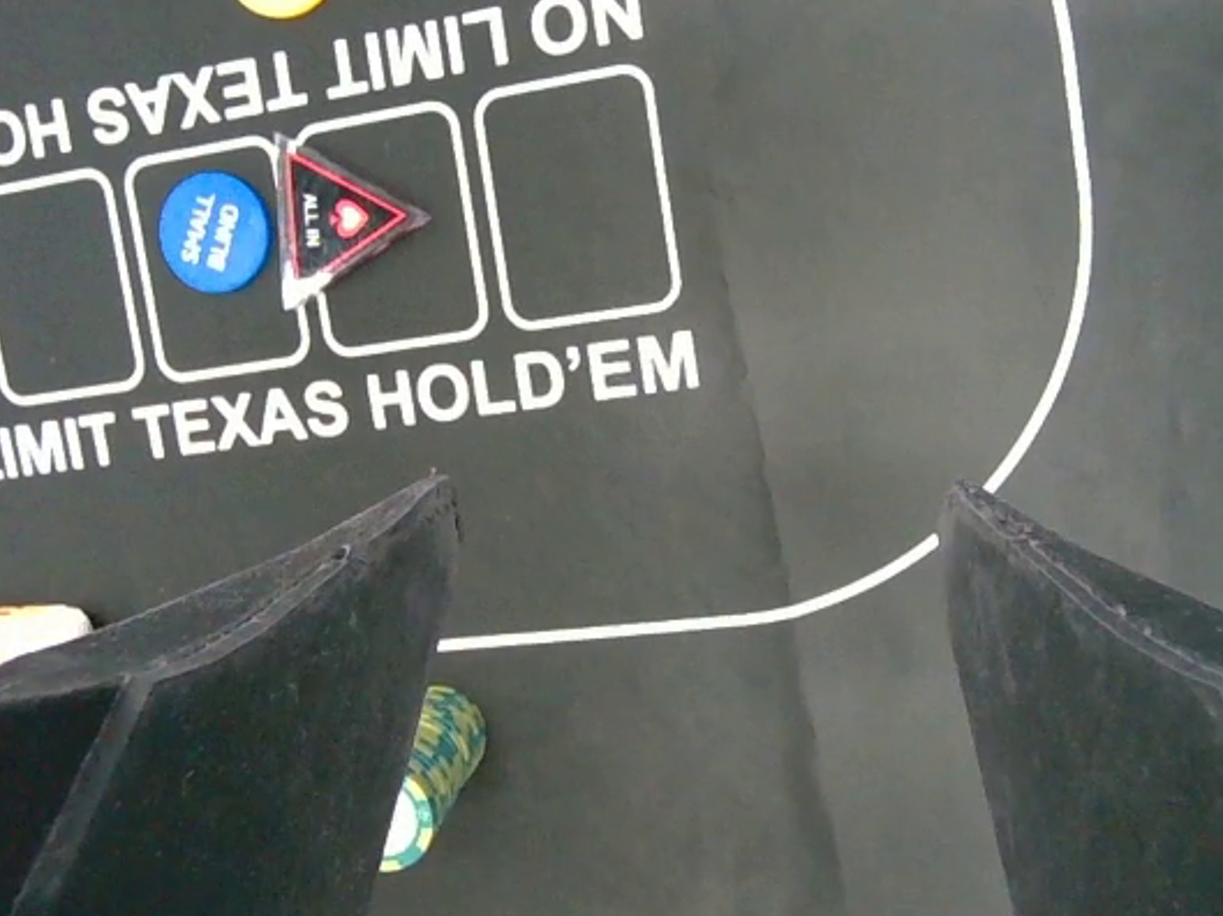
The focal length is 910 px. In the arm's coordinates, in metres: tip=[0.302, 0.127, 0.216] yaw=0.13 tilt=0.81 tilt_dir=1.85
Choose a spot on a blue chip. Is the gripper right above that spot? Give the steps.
Blue chip: pixel (216, 234)
Where the gripper would land: (782, 403)
Gap right in the image ~ -0.233 m
Gap up in the image ~ 0.067 m
Image right, in the arm's axes = (cos(yaw), sin(yaw)) = (cos(0.13), sin(0.13)) = (0.992, 0.130)
Image up, in the arm's axes = (-sin(yaw), cos(yaw)) = (-0.130, 0.992)
Move = gap right * image right + gap up * image up = -0.233 * (0.992, 0.130) + 0.067 * (-0.130, 0.992) = (-0.240, 0.036) m
Goal = tip + move = (0.302, 0.127) + (-0.240, 0.036) = (0.062, 0.163) m
Distance to move = sqrt((-0.240)**2 + 0.036**2) = 0.243 m
Lined up (within 0.02 m)? 0.243 >= 0.02, so no
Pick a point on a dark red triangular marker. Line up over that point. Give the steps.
Dark red triangular marker: pixel (338, 218)
Where the gripper would land: (782, 403)
Gap right in the image ~ -0.176 m
Gap up in the image ~ 0.072 m
Image right, in the arm's axes = (cos(yaw), sin(yaw)) = (cos(0.13), sin(0.13)) = (0.992, 0.130)
Image up, in the arm's axes = (-sin(yaw), cos(yaw)) = (-0.130, 0.992)
Move = gap right * image right + gap up * image up = -0.176 * (0.992, 0.130) + 0.072 * (-0.130, 0.992) = (-0.184, 0.049) m
Goal = tip + move = (0.302, 0.127) + (-0.184, 0.049) = (0.118, 0.176) m
Distance to move = sqrt((-0.184)**2 + 0.049**2) = 0.190 m
Already lined up (within 0.02 m)? 0.190 >= 0.02, so no
